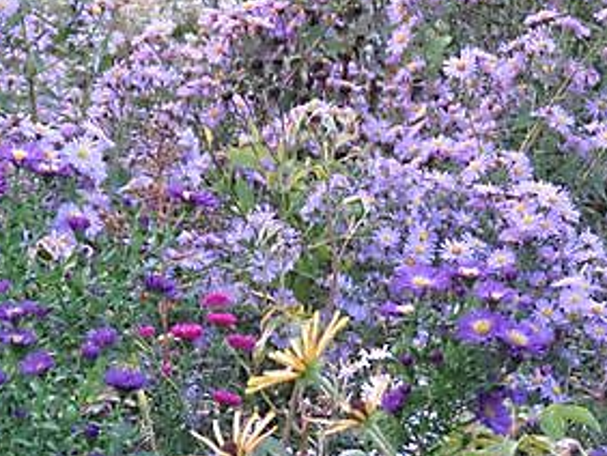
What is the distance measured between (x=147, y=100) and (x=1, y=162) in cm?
108

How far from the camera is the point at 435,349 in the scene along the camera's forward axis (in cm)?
298

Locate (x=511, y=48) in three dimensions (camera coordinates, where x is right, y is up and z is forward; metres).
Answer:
(0.36, 0.31, 3.85)

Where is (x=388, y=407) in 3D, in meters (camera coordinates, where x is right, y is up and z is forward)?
(0.11, -0.23, 2.82)

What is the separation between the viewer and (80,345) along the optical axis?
258cm

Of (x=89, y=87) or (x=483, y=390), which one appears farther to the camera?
(x=89, y=87)

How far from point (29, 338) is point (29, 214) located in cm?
40

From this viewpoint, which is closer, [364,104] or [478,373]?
[478,373]

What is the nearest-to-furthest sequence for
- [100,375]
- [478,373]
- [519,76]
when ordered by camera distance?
[100,375], [478,373], [519,76]

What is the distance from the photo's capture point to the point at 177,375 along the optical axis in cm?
280

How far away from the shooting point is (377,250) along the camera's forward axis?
11.3 ft

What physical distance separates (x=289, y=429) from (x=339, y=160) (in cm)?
104

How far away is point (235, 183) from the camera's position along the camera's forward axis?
3.99 meters

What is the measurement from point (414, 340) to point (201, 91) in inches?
44.8

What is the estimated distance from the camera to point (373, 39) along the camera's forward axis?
4.40m

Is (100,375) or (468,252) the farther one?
(468,252)

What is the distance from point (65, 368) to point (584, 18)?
1.85 meters

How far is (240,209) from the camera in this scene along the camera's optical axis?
3706 millimetres

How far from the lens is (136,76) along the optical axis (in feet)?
13.1

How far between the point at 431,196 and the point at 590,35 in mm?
702

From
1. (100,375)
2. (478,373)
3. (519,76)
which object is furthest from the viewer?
(519,76)

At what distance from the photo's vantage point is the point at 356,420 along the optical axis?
186 centimetres

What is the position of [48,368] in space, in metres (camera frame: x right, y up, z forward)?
(-0.27, -0.15, 2.34)
